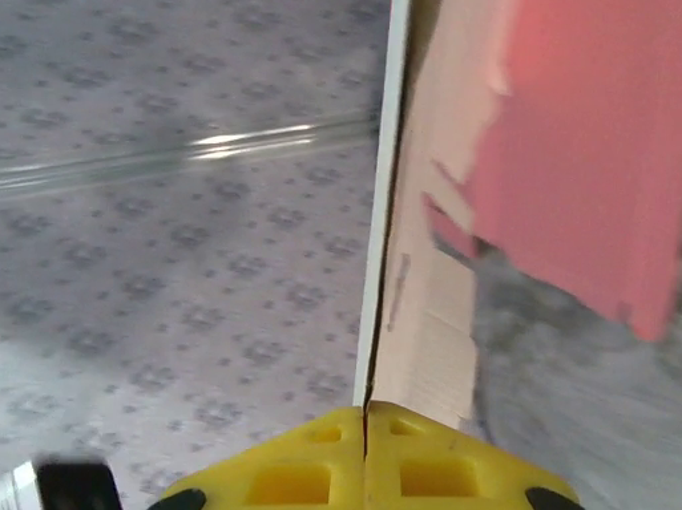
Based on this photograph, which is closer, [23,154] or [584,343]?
[584,343]

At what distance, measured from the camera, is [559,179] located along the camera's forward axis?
34.6 centimetres

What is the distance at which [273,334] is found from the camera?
2.126ft

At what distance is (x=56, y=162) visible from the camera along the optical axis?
2.292 ft

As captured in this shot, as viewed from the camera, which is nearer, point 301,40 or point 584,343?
point 584,343

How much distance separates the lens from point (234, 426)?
1.967 ft

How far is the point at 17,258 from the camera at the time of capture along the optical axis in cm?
65.9

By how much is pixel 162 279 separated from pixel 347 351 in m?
0.250

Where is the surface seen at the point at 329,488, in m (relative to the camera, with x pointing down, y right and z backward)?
(0.031, -0.002, -0.071)

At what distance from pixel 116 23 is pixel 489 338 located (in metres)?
0.505

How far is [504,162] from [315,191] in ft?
1.263

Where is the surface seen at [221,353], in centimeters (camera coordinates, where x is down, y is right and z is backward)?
(11.9, -14.3, -63.2)

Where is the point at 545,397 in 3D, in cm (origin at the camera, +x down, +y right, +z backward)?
(12.4, 17.8, -44.7)

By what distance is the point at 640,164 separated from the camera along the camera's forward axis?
11.34 inches

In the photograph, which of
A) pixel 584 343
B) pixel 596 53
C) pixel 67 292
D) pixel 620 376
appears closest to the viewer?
pixel 596 53

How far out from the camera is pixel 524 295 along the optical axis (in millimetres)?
447

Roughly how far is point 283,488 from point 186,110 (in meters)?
0.668

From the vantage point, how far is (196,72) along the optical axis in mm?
620

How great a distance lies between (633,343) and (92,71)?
594mm

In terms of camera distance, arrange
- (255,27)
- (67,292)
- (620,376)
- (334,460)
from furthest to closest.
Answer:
1. (67,292)
2. (255,27)
3. (620,376)
4. (334,460)

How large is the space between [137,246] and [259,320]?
189 millimetres

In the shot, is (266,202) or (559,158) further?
(266,202)

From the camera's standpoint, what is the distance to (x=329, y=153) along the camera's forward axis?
2.518 feet
